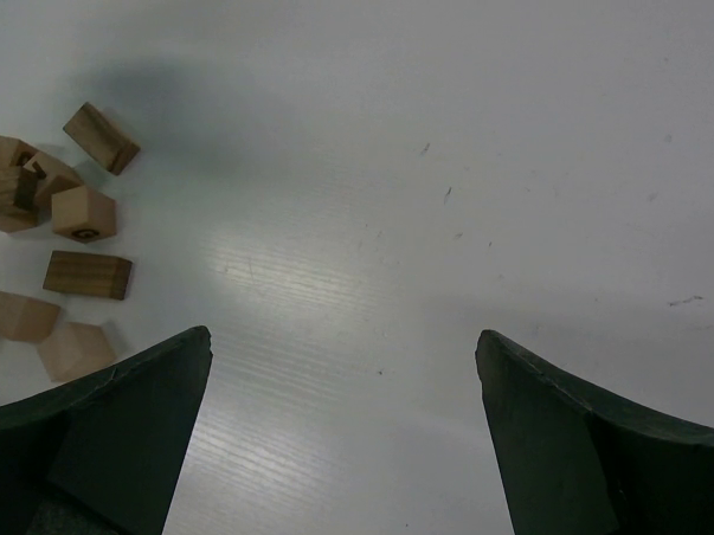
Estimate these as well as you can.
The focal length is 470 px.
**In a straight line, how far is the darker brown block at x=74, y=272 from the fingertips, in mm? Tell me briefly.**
272mm away.

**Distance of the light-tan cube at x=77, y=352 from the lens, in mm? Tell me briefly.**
Looks like 299mm.

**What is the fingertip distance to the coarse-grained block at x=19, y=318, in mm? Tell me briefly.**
I'd put it at 284mm.

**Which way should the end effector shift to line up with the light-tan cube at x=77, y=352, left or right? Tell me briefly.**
Left for the light-tan cube at x=77, y=352.

